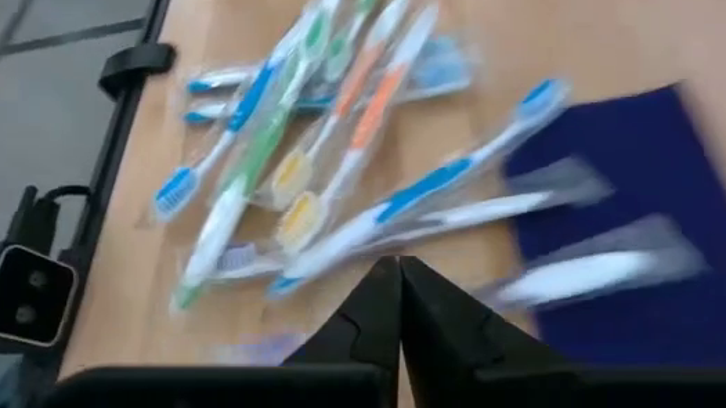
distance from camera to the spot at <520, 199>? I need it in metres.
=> 0.214 m
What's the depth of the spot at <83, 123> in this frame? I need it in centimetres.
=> 150.7 cm
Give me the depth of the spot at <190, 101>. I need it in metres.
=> 0.303 m
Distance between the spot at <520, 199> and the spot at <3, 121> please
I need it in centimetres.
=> 201.6 cm
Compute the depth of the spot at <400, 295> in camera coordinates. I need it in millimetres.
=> 83 mm
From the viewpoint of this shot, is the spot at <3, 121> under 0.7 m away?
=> No
